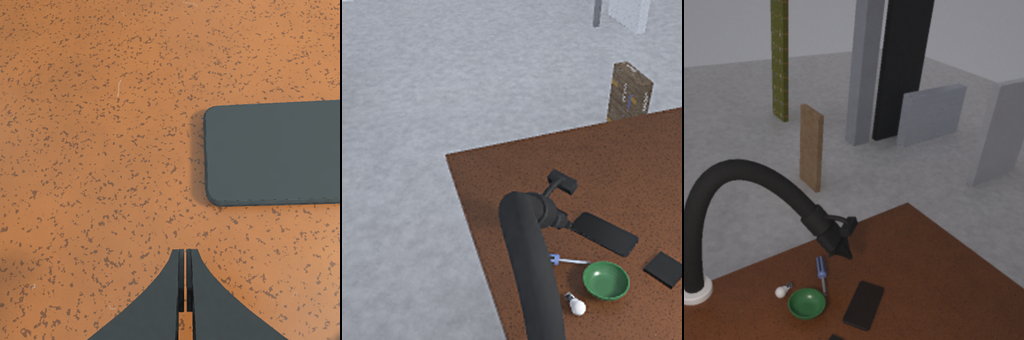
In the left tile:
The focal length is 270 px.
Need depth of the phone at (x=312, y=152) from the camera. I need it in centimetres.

16.9 centimetres

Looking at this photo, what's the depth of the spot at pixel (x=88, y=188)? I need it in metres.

0.192 metres

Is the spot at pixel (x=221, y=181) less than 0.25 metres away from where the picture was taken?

yes

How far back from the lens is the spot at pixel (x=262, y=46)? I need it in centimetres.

21.8 centimetres

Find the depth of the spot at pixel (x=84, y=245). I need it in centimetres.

17.7 centimetres

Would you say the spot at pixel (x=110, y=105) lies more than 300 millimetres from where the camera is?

no

